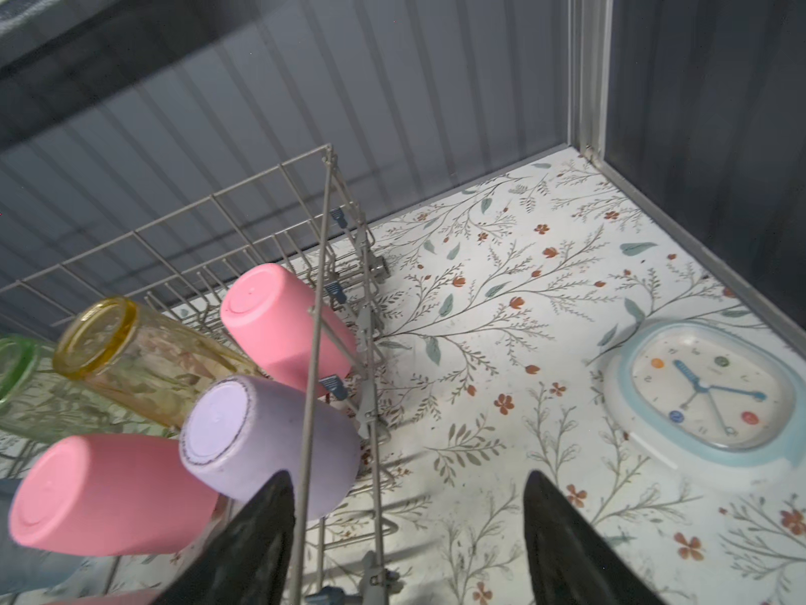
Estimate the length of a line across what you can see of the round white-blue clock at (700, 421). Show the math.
True span ~ 9.5 cm
Edge pixels: (676, 469), (744, 340)
Span in the image = sqrt((744 - 676)**2 + (469 - 340)**2) = 146 px
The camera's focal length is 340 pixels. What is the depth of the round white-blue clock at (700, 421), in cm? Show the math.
Distance from the camera = focal length * true span / span in the image = 340 * 9.5 / 146 = 22.1 cm
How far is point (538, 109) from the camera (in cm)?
49.6
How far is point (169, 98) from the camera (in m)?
0.43
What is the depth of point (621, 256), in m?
0.35
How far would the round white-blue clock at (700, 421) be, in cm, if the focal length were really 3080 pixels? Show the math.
Distance from the camera = focal length * true span / span in the image = 3080 * 9.5 / 146 = 200.4 cm
